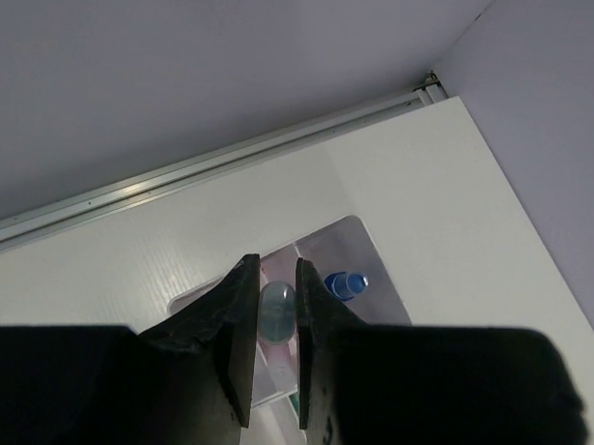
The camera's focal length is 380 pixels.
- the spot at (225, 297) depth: 0.100 m
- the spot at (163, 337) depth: 0.072 m
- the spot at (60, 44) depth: 0.219 m
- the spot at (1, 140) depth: 0.266 m
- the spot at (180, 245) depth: 0.364 m
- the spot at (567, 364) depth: 0.458 m
